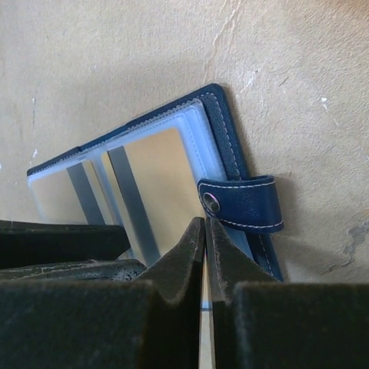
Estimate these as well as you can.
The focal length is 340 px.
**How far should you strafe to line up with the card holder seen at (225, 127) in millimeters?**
8 mm right or so.

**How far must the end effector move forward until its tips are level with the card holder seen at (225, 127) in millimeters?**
25 mm ahead.

